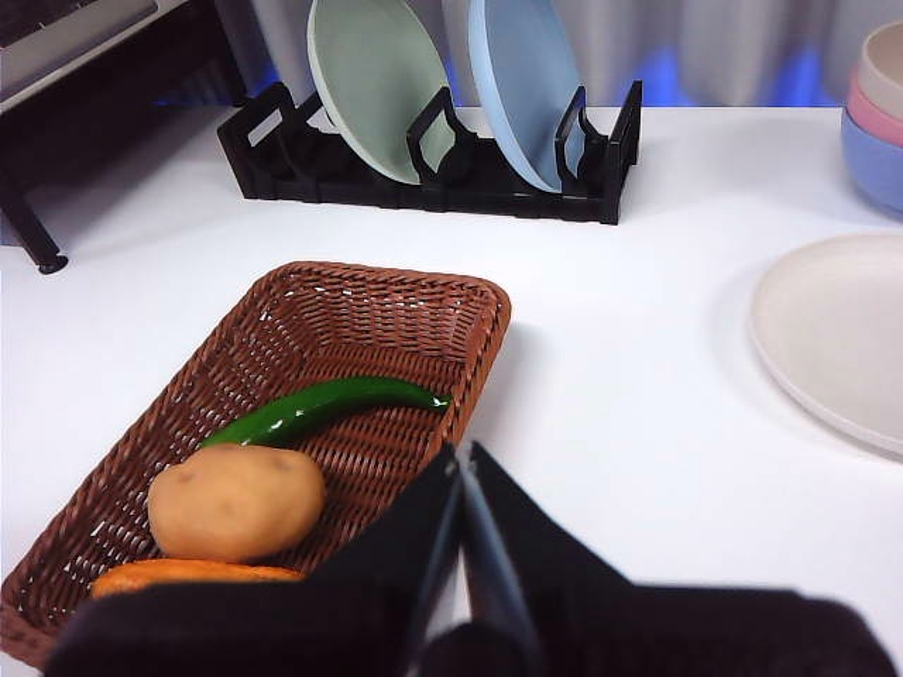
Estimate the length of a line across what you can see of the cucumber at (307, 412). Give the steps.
True size ≈ 13.0 cm
Endpoints: (216, 431), (425, 388)
Size in the image = √((425 − 216)² + (431 − 388)²) = 213 px
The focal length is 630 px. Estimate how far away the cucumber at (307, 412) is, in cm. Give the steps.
Depth = focal length × true size / size in the image = 630 × 13.0 / 213 = 38.5 cm
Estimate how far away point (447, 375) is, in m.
0.449
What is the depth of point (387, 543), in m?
0.088
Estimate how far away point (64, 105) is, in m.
0.643
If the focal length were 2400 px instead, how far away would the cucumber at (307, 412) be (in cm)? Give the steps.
Depth = focal length × true size / size in the image = 2400 × 13.0 / 213 = 146.5 cm
